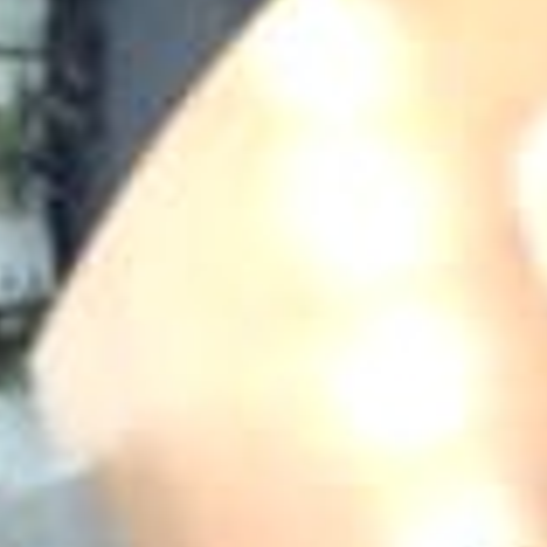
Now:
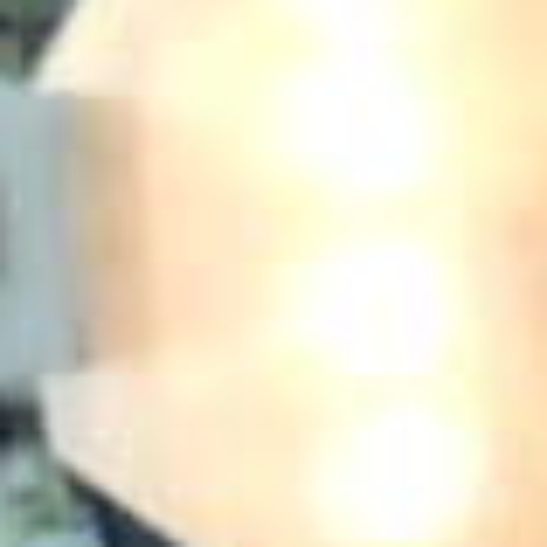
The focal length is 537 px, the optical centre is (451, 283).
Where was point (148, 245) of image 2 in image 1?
out of view
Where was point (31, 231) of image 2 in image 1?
out of view
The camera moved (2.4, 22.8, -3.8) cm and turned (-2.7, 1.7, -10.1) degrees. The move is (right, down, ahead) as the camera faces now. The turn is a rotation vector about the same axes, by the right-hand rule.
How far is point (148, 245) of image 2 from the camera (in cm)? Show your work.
Same point in image 1: out of view, so can't triangulate
Estimated depth: about 28.3 cm
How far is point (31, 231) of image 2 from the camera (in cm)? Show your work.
Same point in image 1: out of view, so can't triangulate
Estimated depth: about 33.9 cm
